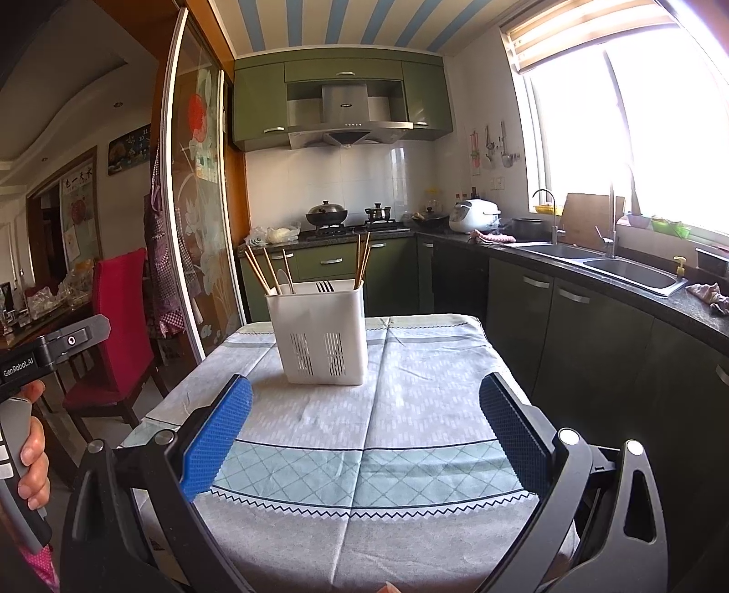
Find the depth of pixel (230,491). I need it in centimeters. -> Approx. 23.9 cm.
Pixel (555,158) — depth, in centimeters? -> Approx. 124.6 cm.
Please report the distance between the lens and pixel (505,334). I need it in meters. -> Approx. 1.102 m.
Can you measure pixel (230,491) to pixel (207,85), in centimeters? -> Approx. 190.1 cm.
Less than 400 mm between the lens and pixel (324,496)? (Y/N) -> Y.
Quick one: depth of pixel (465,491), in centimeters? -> Approx. 22.7 cm.
